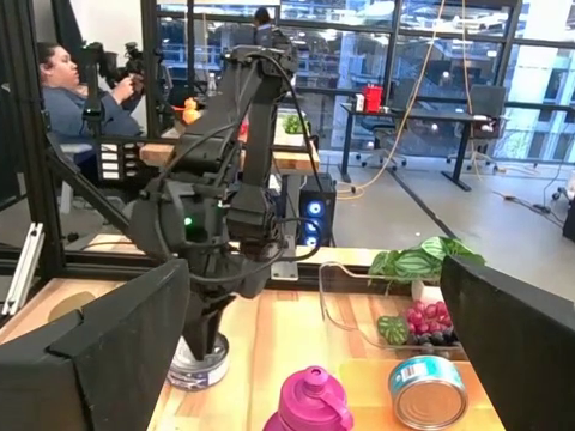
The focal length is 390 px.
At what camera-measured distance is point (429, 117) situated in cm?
417.0

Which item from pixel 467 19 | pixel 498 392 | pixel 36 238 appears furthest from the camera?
pixel 467 19

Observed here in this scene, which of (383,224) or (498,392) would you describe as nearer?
(498,392)

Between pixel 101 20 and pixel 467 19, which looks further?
pixel 467 19

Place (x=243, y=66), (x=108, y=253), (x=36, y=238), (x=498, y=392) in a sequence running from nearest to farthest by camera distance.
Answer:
(x=498, y=392) < (x=243, y=66) < (x=36, y=238) < (x=108, y=253)

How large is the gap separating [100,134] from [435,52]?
12.470ft

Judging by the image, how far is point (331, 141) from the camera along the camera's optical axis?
14.699 ft

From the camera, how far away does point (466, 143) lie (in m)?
4.462

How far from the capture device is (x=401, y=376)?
1.445ft

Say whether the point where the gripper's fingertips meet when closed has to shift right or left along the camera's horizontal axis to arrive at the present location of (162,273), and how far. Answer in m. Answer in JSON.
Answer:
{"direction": "left", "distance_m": 0.040}

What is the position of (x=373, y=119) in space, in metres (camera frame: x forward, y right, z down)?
(4.426, 0.974, -1.100)

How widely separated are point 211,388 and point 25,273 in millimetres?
373

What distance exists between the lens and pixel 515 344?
0.257ft

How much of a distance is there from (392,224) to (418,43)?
218.1 centimetres

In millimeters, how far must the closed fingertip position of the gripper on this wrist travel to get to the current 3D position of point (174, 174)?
373

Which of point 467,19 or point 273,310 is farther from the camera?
point 467,19

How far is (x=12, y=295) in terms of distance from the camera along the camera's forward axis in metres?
0.606

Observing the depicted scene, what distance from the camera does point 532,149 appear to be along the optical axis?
4.686m

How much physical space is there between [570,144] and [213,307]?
18.006 ft

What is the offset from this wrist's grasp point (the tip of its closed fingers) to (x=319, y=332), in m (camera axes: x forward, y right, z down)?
(0.504, 0.039, 0.165)

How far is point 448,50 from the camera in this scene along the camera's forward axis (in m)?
4.249

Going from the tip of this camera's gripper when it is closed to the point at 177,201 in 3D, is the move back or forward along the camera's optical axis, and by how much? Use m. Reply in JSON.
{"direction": "forward", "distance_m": 0.278}

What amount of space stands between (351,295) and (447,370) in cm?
29.3

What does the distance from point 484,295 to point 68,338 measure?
84 millimetres

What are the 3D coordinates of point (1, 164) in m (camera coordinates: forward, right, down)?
(3.025, -2.245, -0.401)

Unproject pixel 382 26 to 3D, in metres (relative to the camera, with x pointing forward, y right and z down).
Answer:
(4.080, 1.006, -1.995)

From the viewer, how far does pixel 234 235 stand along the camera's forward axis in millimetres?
643
